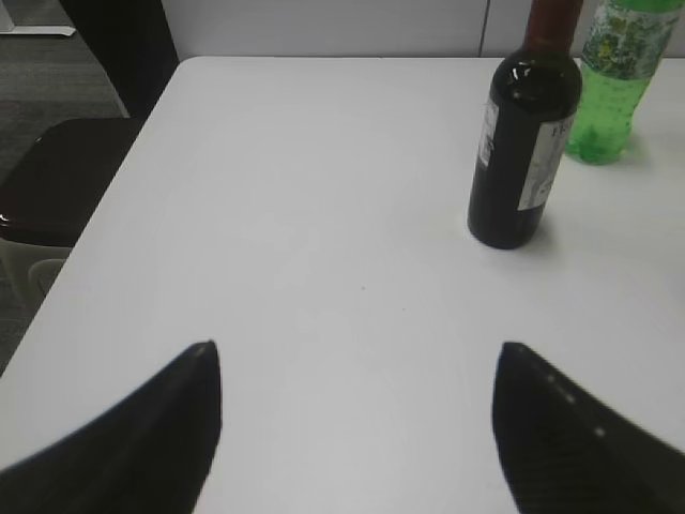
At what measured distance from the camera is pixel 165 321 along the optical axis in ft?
1.299

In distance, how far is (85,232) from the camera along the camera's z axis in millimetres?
465

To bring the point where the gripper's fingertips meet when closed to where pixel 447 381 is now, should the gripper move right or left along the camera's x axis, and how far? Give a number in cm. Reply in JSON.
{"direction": "right", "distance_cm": 6.6}

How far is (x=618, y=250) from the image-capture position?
42.6cm

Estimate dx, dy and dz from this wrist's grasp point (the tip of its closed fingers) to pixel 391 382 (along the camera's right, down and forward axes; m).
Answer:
(0.028, 0.063, 0.235)

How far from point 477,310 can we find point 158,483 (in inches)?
13.08

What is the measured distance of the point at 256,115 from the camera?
577mm

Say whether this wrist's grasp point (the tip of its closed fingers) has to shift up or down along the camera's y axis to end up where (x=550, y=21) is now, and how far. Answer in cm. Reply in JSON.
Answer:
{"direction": "up", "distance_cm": 16.3}

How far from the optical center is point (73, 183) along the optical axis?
0.749 m

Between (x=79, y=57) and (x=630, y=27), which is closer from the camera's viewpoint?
(x=630, y=27)

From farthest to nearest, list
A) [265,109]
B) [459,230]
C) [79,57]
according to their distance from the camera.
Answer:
[79,57] > [265,109] > [459,230]

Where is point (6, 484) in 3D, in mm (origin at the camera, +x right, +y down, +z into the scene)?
(-42, 30, 66)

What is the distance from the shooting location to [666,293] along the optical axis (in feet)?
1.297

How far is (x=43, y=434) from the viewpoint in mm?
341

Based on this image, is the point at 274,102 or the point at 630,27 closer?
the point at 630,27

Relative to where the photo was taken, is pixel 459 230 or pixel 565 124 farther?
pixel 459 230

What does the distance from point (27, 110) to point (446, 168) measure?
6.172ft

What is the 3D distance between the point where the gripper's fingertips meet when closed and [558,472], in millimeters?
46

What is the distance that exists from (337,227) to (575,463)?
0.378 metres

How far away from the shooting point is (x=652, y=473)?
0.070m

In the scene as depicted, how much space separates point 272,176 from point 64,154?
18.10 inches

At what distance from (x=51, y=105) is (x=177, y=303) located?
5.992ft

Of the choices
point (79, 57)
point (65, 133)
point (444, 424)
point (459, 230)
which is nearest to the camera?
point (444, 424)

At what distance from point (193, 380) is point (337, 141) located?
0.457 metres

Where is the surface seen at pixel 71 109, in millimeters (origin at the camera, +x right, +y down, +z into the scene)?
(-967, -460, 1867)

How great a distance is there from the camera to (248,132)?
21.88 inches

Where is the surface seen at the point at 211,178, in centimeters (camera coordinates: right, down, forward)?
(-13.0, -6.0, 50.7)
